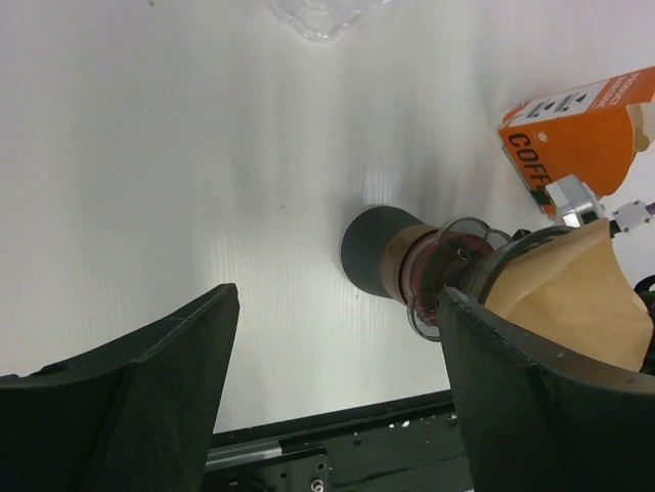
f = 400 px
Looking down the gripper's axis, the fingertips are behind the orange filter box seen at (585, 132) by 22.5 cm.
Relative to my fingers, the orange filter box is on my right.
